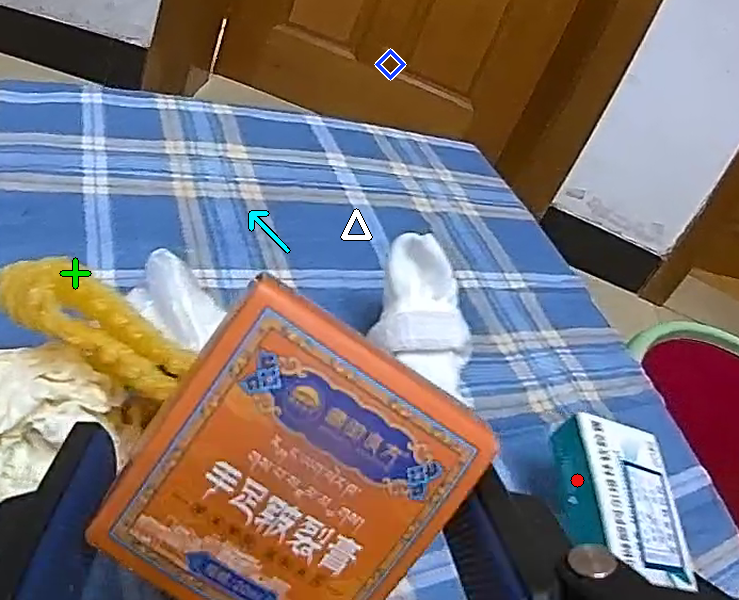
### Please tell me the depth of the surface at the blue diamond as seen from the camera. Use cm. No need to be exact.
156

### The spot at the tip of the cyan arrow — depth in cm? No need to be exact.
34

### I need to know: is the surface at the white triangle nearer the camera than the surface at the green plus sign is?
no

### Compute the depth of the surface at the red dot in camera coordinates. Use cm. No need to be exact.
23

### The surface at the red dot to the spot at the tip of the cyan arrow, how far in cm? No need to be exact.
21

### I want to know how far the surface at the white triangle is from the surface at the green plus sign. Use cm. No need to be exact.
23

